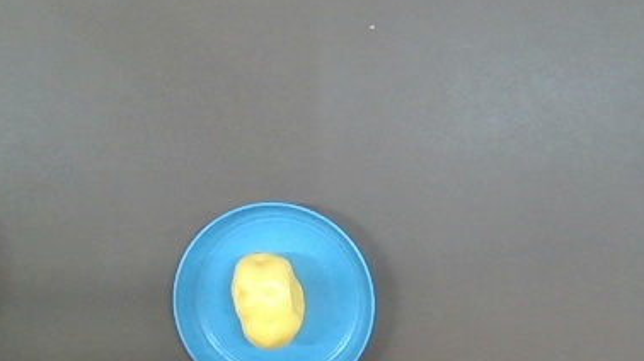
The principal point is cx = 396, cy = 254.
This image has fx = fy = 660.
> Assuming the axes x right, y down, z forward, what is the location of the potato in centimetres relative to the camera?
(-11.8, 4.4, 60.5)
